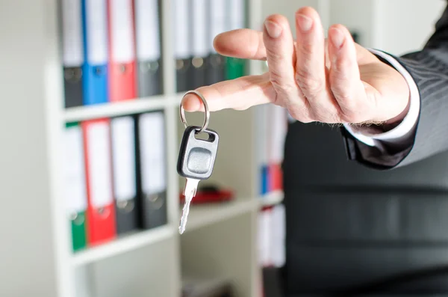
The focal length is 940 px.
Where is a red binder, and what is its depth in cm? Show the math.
Position in the image: (99, 182)
Edge pixels: (96, 120), (101, 242)
Span in the image = sqrt((101 - 96)**2 + (242 - 120)**2) = 122 px
Real span ~ 31.4 cm
Distance from the camera = focal length * real span / span in the image = 940 * 31.4 / 122 = 241.9 cm
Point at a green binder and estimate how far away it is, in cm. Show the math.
Position in the image: (78, 182)
Edge pixels: (73, 123), (79, 248)
Span in the image = sqrt((79 - 73)**2 + (248 - 123)**2) = 125 px
Real span ~ 31.6 cm
Distance from the camera = focal length * real span / span in the image = 940 * 31.6 / 125 = 237.6 cm
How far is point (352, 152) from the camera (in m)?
1.574
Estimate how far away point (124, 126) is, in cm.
247.1
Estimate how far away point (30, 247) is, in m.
2.344
